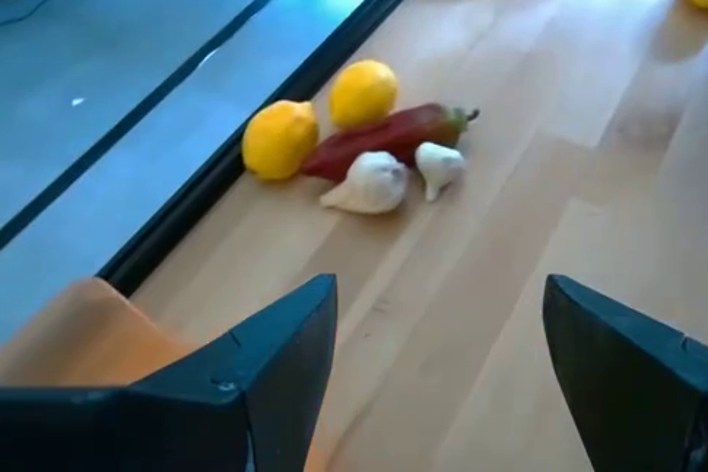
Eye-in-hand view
Q: How about the lemon near (282, 133), does it exceed 4 cm across? Return a boolean.
A: True
Q: Range to the lemon near (282, 133)? I need it in centimeters. Round it.
A: 36 cm.
